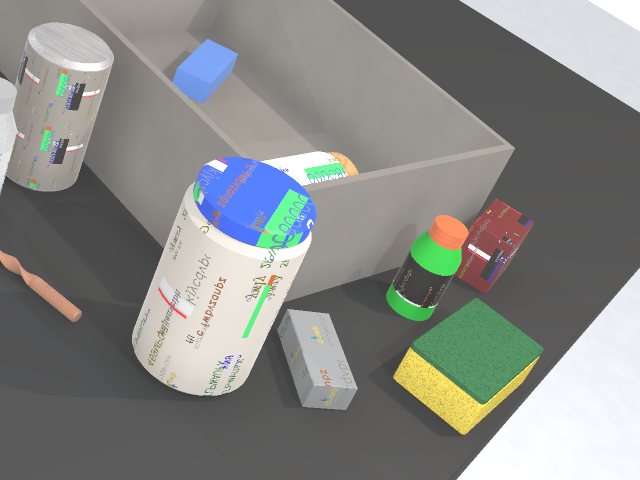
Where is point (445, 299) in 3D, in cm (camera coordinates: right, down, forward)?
(11.2, 5.3, 98.2)

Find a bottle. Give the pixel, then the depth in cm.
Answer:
(428,269), 90.8 cm

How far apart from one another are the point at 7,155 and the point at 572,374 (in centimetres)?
211.8

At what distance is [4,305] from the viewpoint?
0.766 m

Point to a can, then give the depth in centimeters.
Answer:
[56,104], 83.3 centimeters

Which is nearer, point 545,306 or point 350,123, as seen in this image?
point 545,306

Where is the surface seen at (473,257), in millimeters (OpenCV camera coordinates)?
(140, 16, 1003)

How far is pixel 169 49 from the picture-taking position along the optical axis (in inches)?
45.47

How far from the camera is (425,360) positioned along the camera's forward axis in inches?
33.10

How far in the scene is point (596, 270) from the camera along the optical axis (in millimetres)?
1131

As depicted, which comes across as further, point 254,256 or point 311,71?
point 311,71

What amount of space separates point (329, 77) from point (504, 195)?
0.231 meters

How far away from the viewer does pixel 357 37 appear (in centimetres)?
109.0

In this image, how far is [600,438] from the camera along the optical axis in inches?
99.99

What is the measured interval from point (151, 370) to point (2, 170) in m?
0.191

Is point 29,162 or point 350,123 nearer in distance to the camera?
point 29,162

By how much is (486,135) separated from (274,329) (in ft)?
0.956

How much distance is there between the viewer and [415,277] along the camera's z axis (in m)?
0.917

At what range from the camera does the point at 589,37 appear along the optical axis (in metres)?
4.846
